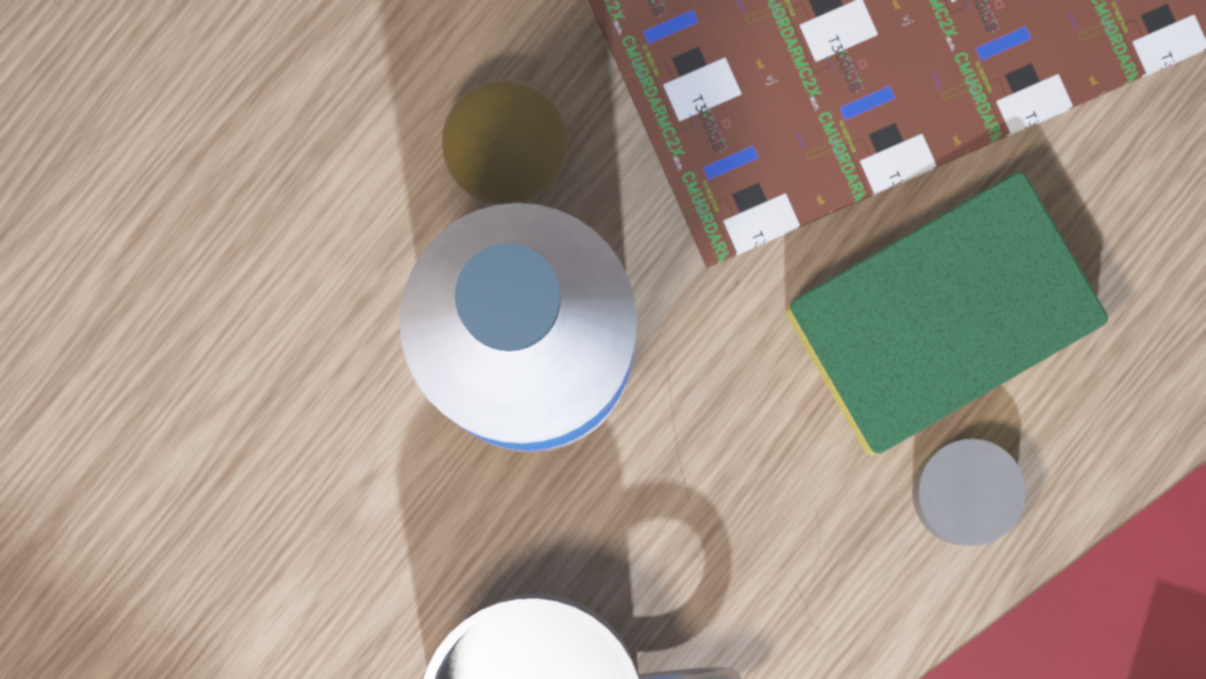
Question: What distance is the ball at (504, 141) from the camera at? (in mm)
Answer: 1178 mm.

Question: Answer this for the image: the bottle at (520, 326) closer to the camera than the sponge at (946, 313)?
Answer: Yes.

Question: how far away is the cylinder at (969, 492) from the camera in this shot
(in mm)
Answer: 1190 mm.

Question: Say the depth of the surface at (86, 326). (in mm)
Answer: 1221 mm.

